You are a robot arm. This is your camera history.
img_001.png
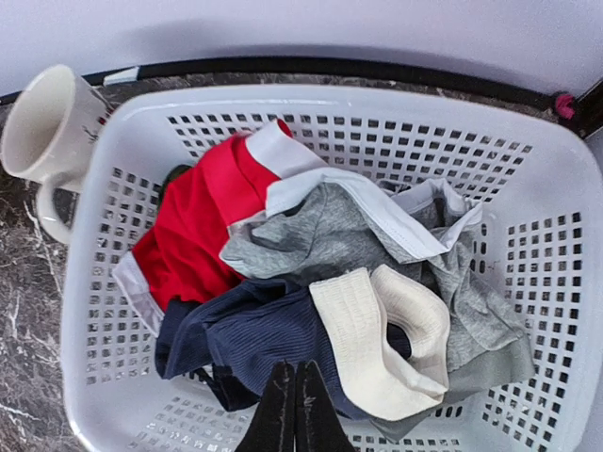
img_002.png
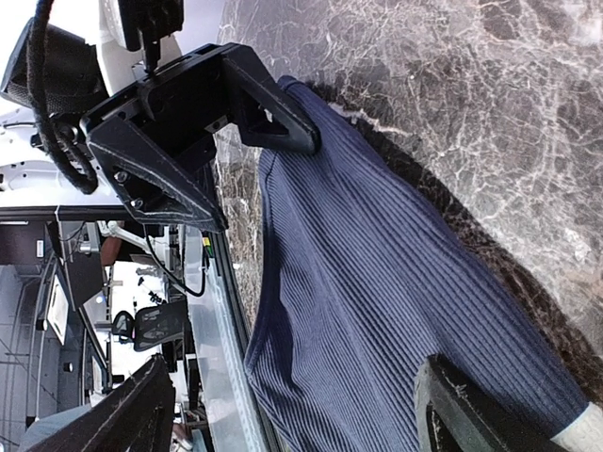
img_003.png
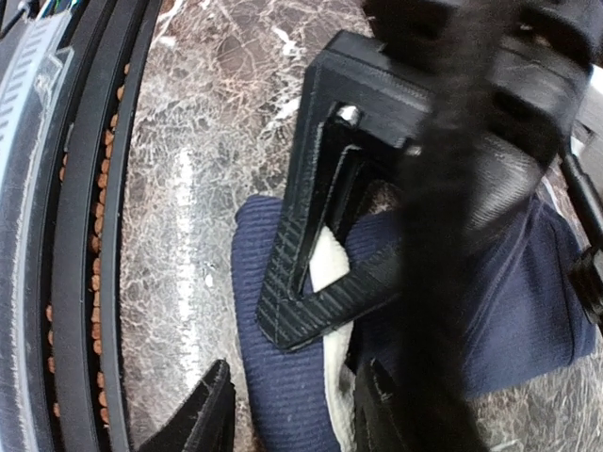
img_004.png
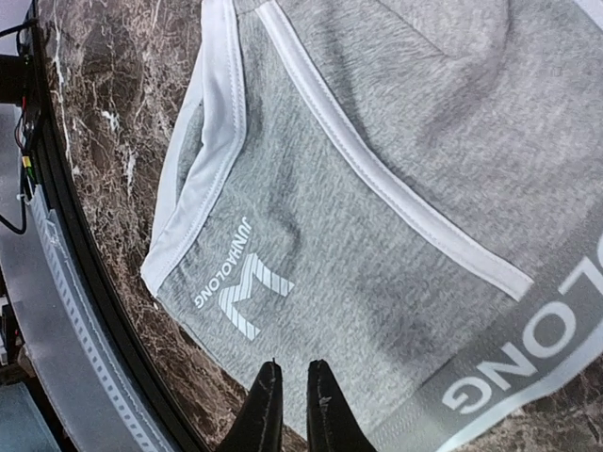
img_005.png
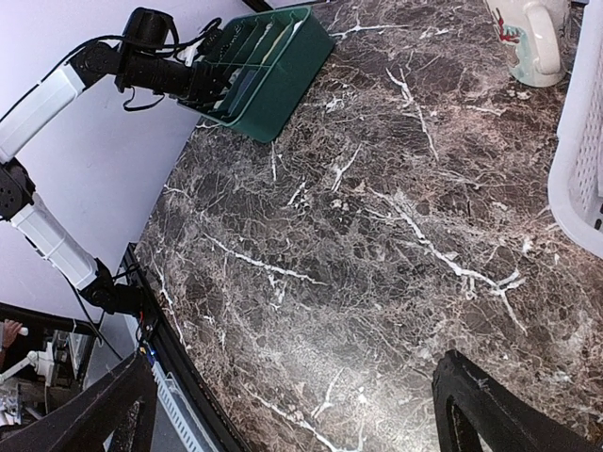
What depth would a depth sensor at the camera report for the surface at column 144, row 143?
~71.8 cm

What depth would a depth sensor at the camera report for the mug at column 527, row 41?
~20.4 cm

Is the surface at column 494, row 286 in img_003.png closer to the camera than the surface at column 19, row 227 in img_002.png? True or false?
True

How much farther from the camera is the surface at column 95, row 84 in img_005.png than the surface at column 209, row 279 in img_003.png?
45.9 cm

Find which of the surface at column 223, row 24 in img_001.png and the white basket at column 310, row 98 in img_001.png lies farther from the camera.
The surface at column 223, row 24 in img_001.png

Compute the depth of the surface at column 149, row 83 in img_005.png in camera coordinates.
~43.9 cm

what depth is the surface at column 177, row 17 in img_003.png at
~17.0 cm

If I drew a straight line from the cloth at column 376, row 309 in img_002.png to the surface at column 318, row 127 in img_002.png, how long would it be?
~8.7 cm

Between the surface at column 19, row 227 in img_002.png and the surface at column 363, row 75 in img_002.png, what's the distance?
~105.8 cm

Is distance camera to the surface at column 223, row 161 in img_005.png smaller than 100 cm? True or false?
True

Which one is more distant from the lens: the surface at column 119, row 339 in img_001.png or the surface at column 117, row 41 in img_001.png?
The surface at column 117, row 41 in img_001.png

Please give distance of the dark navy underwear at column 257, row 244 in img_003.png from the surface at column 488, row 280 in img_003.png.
~10.2 cm

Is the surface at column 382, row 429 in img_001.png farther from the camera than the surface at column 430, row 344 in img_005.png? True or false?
False

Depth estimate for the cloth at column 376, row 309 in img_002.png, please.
~11.5 cm

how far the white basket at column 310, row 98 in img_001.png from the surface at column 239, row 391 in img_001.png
~22.3 cm

